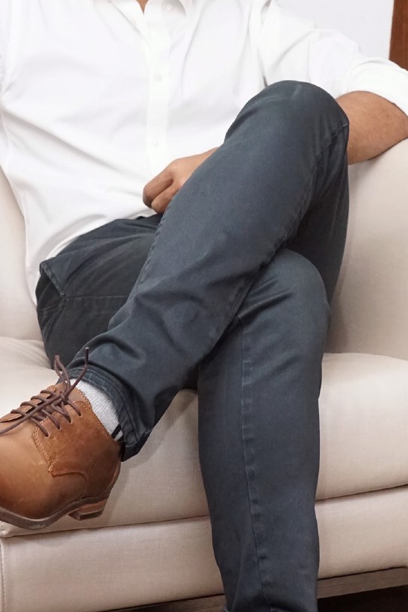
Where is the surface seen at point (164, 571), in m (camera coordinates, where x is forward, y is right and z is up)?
(1.54, -0.05, -0.33)

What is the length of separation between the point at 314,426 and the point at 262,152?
1.06 feet

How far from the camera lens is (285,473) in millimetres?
1387

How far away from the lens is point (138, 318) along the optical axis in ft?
4.45

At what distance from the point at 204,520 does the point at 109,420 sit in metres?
0.28

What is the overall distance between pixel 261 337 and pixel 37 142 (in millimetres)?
627

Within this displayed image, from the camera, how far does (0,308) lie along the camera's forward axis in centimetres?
190

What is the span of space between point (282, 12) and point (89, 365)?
0.92 m

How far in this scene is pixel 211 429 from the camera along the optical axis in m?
1.41

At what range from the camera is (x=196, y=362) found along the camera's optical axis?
138cm

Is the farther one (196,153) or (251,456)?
(196,153)

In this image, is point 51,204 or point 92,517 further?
point 51,204

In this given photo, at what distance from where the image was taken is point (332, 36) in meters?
2.00

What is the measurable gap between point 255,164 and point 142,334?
0.25 metres

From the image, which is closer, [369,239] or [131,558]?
[131,558]

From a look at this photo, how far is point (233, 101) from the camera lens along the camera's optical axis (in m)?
1.95

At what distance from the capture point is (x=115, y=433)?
133cm

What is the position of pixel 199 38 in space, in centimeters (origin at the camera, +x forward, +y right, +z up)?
(195, -1, 42)

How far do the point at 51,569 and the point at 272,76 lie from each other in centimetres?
92

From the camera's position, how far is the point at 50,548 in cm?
146

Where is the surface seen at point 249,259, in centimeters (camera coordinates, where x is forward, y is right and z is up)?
(140, 5, 5)
